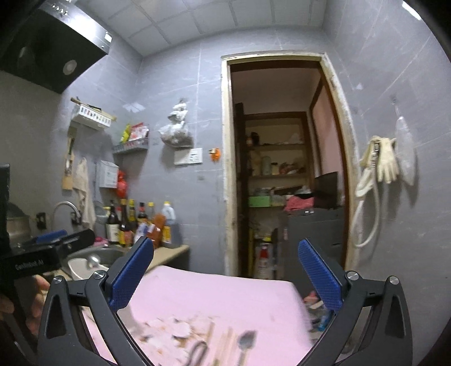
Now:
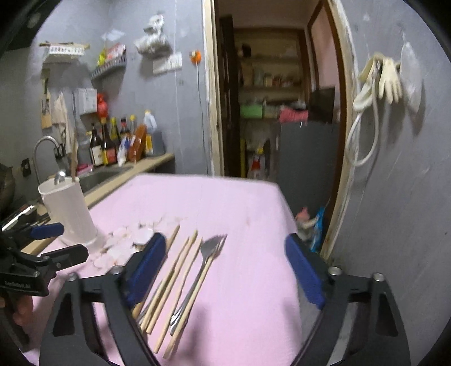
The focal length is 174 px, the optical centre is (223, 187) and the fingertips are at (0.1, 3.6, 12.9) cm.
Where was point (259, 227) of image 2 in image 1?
[282, 322]
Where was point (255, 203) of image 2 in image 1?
[276, 301]
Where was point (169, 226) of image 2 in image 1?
[205, 323]
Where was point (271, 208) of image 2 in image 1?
[290, 305]
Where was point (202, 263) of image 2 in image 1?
[240, 354]
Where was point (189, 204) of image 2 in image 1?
[219, 303]
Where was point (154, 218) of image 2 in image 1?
[189, 315]
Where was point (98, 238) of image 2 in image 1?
[137, 327]
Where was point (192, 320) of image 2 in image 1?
out of view
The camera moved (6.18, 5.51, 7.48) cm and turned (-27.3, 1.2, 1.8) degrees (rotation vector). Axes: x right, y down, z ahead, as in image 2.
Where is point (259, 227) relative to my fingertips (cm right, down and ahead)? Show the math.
In image 1: (282, 322)
Lens distortion: too large to triangulate
Depth ≈ 29.5 cm
Right of the camera ≈ 6.3 cm
Down from the camera ≈ 6.9 cm
From the fingertips = (right, down, depth) - fingertips = (6.3, 6.9, 29.5) - (0.1, 3.6, 12.9) = (6.2, 3.3, 16.6) cm
If I closed now, would that point be between the fingertips? no
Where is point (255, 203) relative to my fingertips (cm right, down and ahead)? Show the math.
In image 1: (276, 301)
Lens distortion: too large to triangulate
Depth ≈ 37.4 cm
Right of the camera = (x - centre x) × depth / focal length = (255 - 223) × 37.4 / 174 = 6.9 cm
Down from the camera = (y - centre y) × depth / focal length = (203 - 187) × 37.4 / 174 = 3.4 cm
From the fingertips = (right, down, depth) - fingertips = (6.9, 3.4, 37.4) - (0.1, 3.6, 12.9) = (6.8, -0.2, 24.5) cm
If I closed now, would that point be between the fingertips? no
